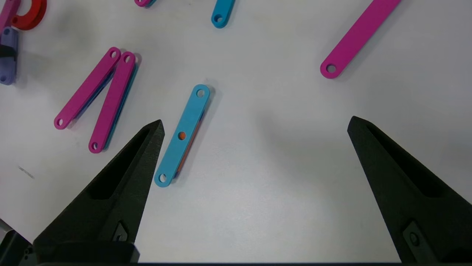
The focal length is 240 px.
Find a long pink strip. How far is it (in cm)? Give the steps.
Location: (77, 102)
Edge pixels: (57, 128), (118, 49)
Size in pixels = sqrt((118 - 57)^2 + (128 - 49)^2) = 100 px
Physical size: about 12.9 cm
Distance from the camera = focal length * physical size / size in pixels = 240 * 12.9 / 100 = 31.0 cm
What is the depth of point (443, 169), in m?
0.207
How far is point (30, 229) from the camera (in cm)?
31.5
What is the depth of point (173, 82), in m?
0.281
